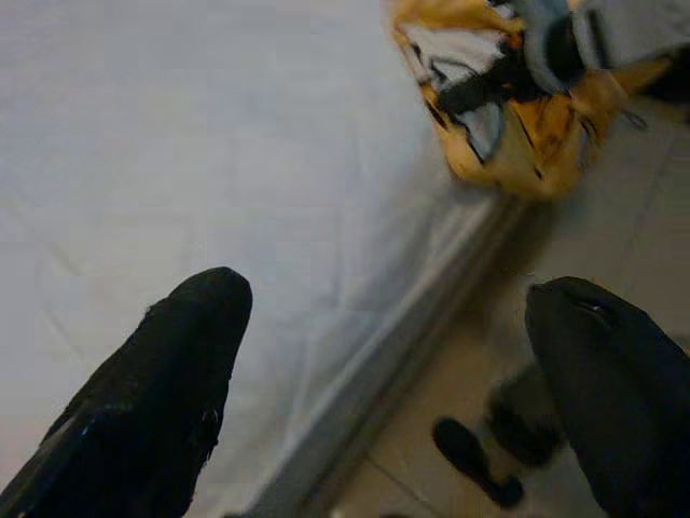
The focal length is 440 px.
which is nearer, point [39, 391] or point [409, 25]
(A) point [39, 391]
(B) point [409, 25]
A
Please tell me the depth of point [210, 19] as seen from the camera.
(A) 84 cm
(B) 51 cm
B
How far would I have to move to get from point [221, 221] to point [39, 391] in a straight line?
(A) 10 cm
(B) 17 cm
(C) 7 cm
B
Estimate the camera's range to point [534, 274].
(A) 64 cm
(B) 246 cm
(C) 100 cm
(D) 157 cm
C
